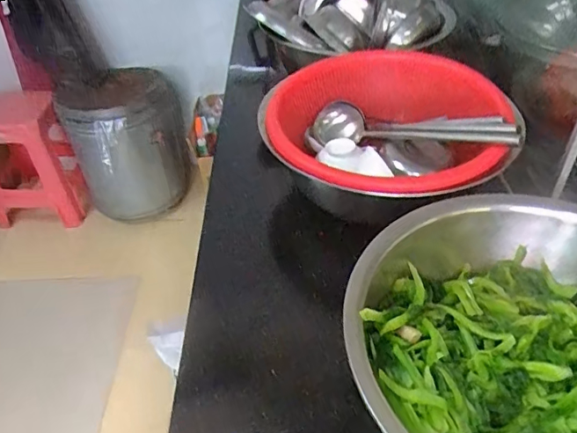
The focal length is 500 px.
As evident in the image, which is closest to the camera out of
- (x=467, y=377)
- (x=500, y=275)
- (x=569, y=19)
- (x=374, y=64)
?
(x=467, y=377)

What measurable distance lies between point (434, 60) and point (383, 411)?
2.338ft

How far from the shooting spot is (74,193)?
7.114 feet

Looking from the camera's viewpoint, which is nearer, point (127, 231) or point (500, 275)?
point (500, 275)

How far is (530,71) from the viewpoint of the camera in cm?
123.1

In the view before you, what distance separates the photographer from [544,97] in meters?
1.238

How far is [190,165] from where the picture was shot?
200.9 centimetres

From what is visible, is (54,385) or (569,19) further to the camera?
(54,385)

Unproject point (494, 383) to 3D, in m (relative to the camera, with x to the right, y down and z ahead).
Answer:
(0.232, 0.188, 0.566)

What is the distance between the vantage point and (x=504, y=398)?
21.99 inches

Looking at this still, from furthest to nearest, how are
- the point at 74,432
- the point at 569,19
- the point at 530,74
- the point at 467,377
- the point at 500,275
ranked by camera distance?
the point at 74,432 → the point at 530,74 → the point at 569,19 → the point at 500,275 → the point at 467,377

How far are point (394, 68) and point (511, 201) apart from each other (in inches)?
15.88

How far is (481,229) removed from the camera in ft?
2.329

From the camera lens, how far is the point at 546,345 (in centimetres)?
59.0

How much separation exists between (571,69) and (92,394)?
163.8 centimetres

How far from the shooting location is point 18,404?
167.7cm

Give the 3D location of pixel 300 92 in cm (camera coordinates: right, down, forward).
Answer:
(2.2, -23.3, 94.7)

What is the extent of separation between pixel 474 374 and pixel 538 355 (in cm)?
8.7

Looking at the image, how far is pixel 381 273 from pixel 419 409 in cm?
23.5

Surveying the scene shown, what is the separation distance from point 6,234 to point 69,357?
94.7 cm

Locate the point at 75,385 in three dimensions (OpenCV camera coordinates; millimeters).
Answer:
(-692, 546, 1632)

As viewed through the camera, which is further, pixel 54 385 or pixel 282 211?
pixel 54 385

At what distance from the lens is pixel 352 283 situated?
1.851ft
